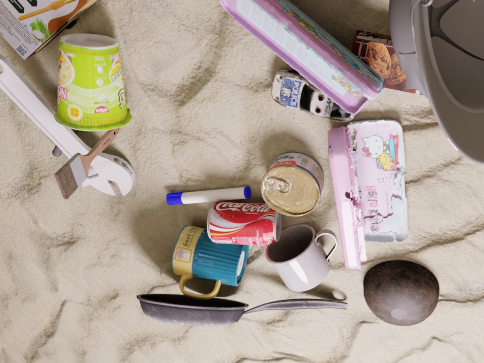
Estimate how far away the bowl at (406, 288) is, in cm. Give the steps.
Edges: (363, 292), (439, 292)
True size ≈ 12.0 cm
Size in the image = 439 - 363 = 76 px
Focal length ≈ 460 px
Depth = focal length × true size / size in the image = 460 × 12.0 / 76 = 72.6 cm
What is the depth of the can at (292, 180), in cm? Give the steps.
Edges: (292, 152), (292, 216)
True size ≈ 9.2 cm
Size in the image = 216 - 152 = 64 px
Depth = focal length × true size / size in the image = 460 × 9.2 / 64 = 66.1 cm
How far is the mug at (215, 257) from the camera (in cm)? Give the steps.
Edges: (172, 253), (242, 277)
True size ≈ 12.0 cm
Size in the image = √((242 - 172)² + (277 - 253)²) = 74 px
Depth = focal length × true size / size in the image = 460 × 12.0 / 74 = 74.6 cm
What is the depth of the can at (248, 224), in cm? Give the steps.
Edges: (207, 221), (281, 225)
True size ≈ 11.4 cm
Size in the image = √((281 - 207)² + (225 - 221)²) = 74 px
Depth = focal length × true size / size in the image = 460 × 11.4 / 74 = 70.9 cm
